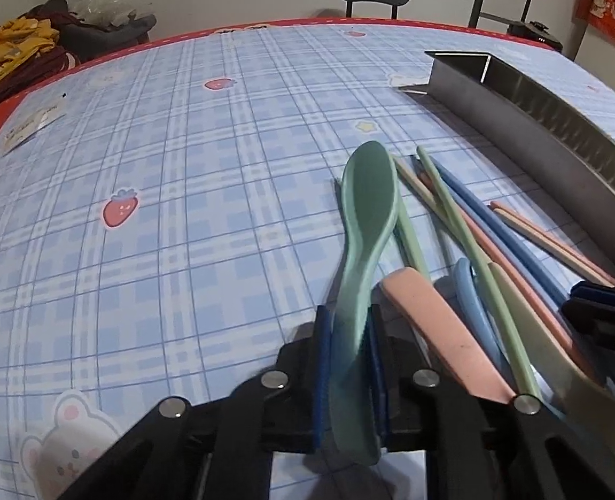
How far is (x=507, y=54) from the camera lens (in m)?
0.393

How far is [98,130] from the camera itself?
229 millimetres

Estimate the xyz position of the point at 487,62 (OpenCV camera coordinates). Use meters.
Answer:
(0.178, -0.191, 0.259)

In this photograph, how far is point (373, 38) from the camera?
0.364 m

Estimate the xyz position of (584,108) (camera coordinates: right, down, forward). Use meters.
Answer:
(0.373, -0.193, 0.300)

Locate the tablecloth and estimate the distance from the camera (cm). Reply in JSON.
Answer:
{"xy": [159, 171], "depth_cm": 19.2}

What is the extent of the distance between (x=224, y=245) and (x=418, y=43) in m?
0.391

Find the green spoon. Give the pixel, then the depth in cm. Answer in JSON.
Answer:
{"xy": [365, 225], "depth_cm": 15.0}

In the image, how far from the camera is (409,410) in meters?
0.070

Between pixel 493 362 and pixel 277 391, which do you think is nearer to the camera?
pixel 277 391

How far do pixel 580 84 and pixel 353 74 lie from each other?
1.468ft

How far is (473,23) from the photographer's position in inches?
43.97

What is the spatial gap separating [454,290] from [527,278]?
45mm

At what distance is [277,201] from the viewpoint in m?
0.176

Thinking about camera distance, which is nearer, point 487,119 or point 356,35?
point 487,119

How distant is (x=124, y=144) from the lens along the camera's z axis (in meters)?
0.213

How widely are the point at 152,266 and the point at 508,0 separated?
1805 millimetres

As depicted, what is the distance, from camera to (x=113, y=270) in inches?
5.79
